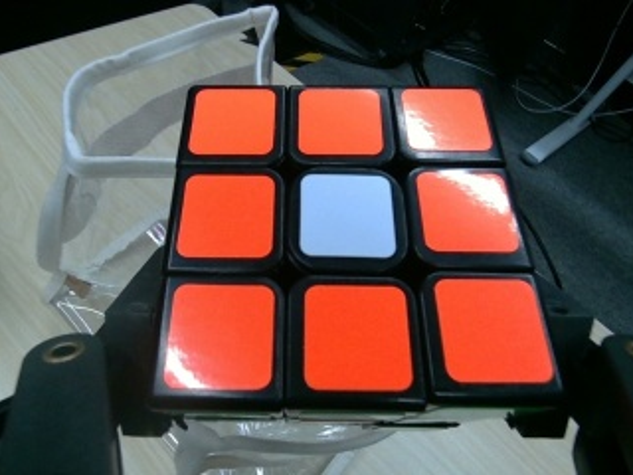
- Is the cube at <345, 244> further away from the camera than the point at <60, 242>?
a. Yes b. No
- b. No
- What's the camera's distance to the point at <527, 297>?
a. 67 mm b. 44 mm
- a. 67 mm
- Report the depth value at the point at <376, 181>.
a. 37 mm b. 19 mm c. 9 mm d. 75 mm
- d. 75 mm
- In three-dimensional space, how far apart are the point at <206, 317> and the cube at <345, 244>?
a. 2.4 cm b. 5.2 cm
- a. 2.4 cm
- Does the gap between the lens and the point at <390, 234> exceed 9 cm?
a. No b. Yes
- a. No
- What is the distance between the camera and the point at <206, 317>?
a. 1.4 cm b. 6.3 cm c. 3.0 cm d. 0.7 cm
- b. 6.3 cm
